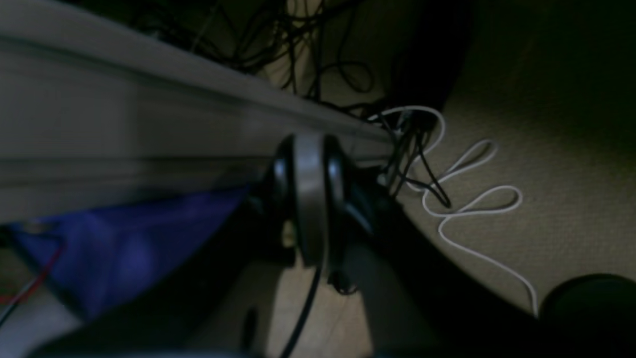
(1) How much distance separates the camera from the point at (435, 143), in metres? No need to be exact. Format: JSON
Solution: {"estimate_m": 0.70}
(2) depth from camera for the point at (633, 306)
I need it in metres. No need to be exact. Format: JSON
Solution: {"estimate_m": 0.58}
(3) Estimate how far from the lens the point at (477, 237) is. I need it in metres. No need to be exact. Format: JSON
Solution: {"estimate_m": 0.69}
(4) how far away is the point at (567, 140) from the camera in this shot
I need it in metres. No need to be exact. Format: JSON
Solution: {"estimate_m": 0.61}
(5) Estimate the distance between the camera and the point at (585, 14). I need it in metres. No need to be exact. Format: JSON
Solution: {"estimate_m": 0.59}
